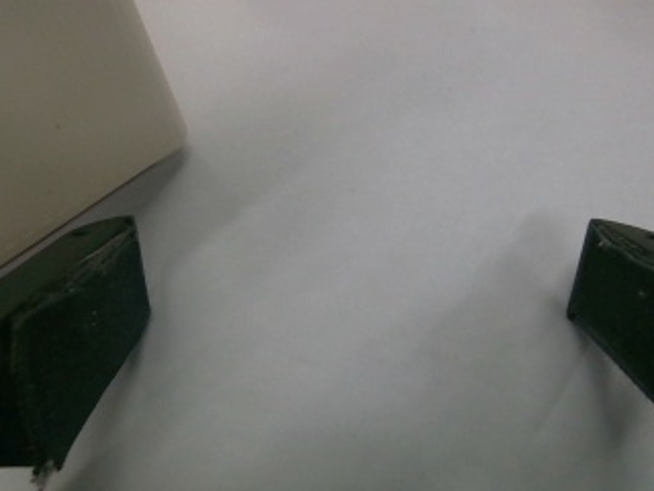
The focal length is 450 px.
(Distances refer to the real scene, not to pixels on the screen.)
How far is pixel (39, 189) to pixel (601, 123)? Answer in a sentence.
From pixel (39, 189) to pixel (601, 123) it is 13.8 centimetres.
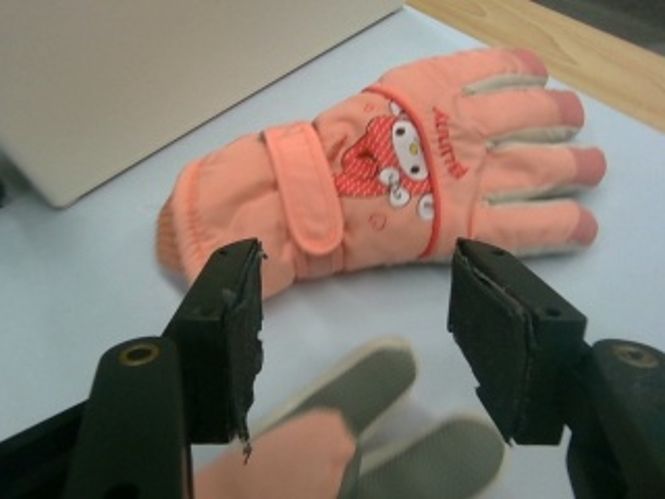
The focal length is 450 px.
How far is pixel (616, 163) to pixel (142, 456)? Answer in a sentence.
From pixel (616, 163) to pixel (142, 456) it is 27.5 centimetres.
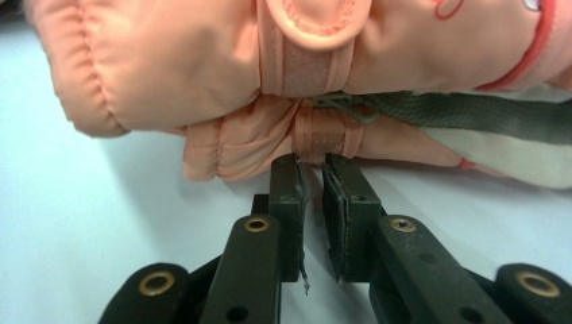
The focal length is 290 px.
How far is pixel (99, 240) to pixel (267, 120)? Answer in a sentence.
From pixel (99, 240) to pixel (267, 120) it is 9.0 centimetres.
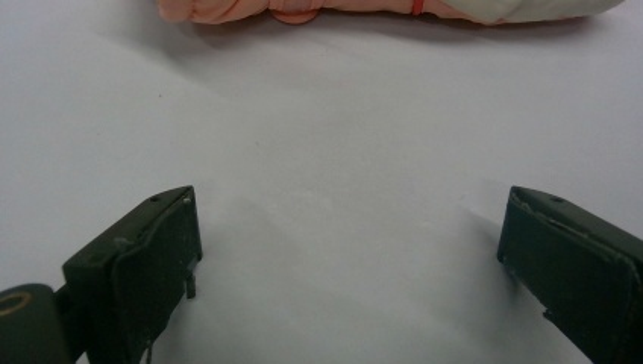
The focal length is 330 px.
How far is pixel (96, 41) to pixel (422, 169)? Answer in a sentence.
From pixel (96, 41) to pixel (422, 169) it is 15.2 centimetres.
